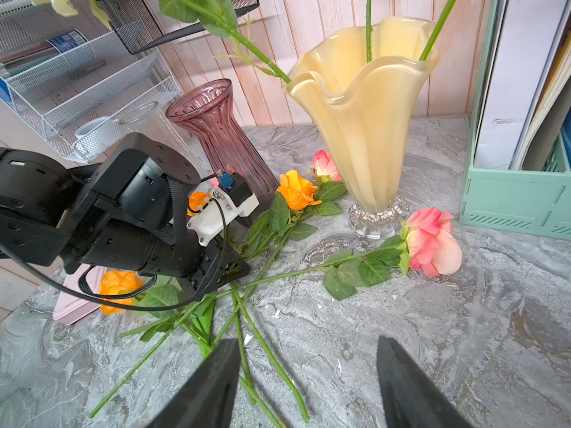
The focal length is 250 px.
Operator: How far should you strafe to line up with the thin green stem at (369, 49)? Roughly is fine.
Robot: Right 6 centimetres
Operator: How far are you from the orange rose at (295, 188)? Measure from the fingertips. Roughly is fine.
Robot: 31 centimetres
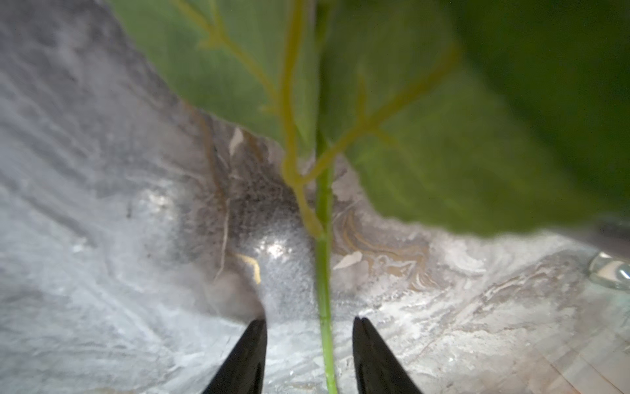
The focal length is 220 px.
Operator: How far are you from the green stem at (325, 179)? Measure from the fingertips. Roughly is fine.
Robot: 6 centimetres
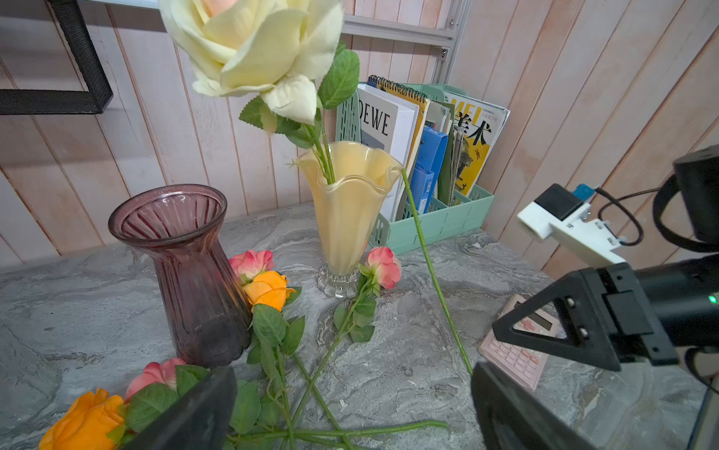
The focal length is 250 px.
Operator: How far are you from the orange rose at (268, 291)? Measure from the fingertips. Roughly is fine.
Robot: 29 centimetres
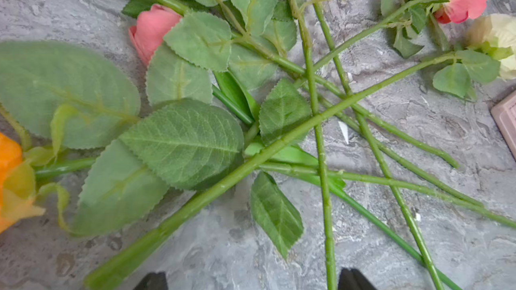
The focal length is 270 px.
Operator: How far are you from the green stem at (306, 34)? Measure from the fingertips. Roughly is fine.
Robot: 14 centimetres
